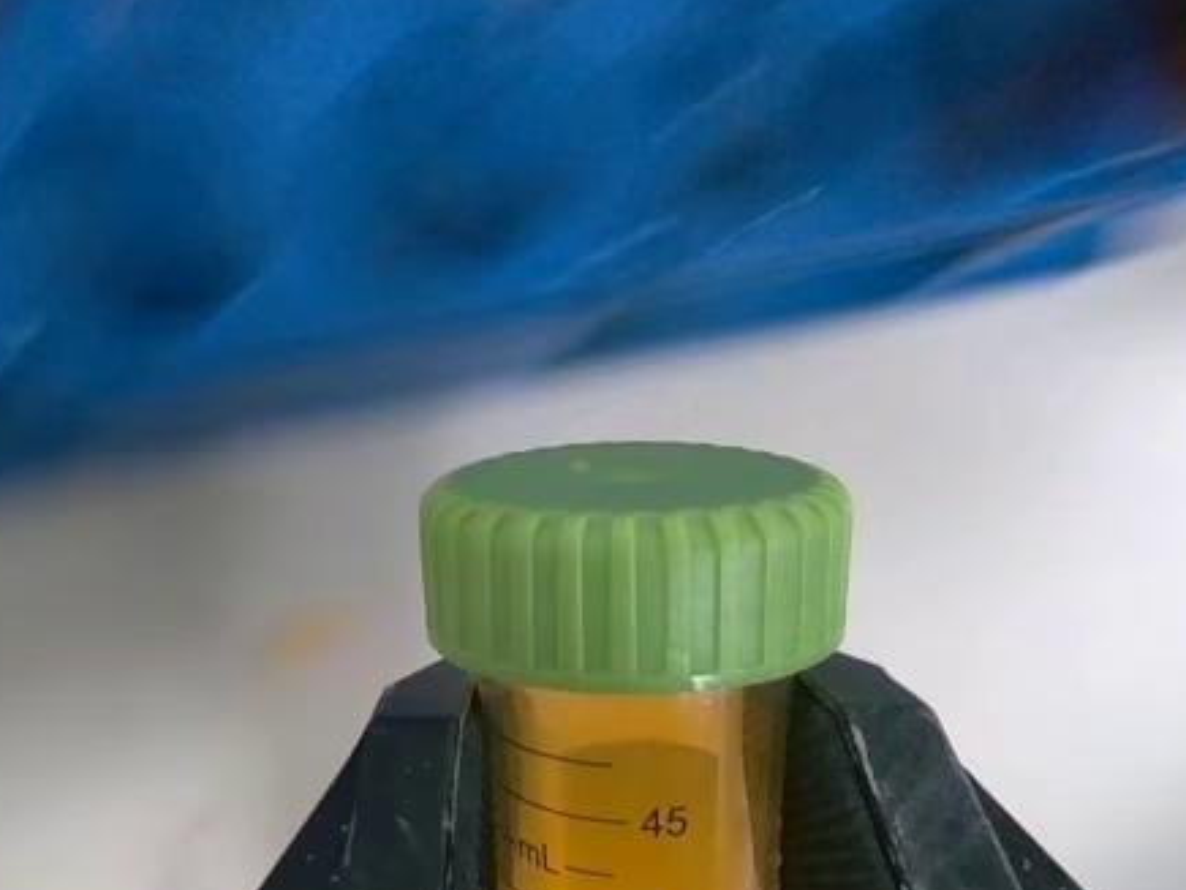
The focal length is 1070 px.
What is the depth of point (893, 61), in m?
0.141
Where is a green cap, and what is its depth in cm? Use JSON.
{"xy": [618, 567], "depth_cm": 7.0}
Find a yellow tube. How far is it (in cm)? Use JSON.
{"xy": [637, 801], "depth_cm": 7.9}
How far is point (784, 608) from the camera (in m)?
0.074
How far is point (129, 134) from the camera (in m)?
0.119
